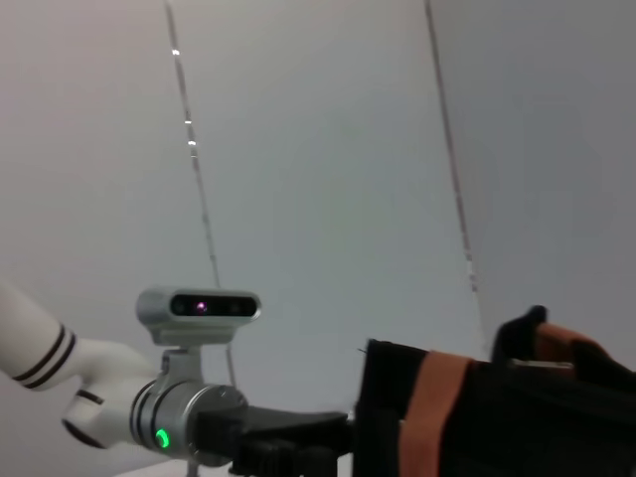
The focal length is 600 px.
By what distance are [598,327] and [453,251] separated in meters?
0.266

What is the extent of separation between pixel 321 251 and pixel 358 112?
21.7cm

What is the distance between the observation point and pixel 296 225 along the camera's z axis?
888mm

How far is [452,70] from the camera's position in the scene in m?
0.899

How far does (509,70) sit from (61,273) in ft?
2.112

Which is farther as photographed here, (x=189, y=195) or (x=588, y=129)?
(x=189, y=195)

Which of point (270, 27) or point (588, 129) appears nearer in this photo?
point (588, 129)

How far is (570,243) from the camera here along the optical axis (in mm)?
756

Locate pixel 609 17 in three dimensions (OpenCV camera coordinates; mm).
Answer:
(298, -233, 636)

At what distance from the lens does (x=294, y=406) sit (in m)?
0.896

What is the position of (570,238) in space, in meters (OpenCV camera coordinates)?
(0.306, -0.001, 0.754)

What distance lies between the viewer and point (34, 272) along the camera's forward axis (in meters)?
0.786

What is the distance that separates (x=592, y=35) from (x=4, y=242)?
744 millimetres

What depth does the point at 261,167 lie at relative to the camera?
34.26 inches

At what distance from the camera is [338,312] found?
0.910 m

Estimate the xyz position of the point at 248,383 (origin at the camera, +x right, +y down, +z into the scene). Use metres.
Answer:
(-0.110, 0.208, 0.874)

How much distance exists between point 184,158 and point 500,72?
444 millimetres

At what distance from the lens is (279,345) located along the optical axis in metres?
0.886

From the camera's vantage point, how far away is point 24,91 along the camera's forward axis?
77.7 centimetres

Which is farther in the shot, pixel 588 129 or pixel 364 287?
pixel 364 287

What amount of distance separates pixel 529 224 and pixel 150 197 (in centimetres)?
51.5
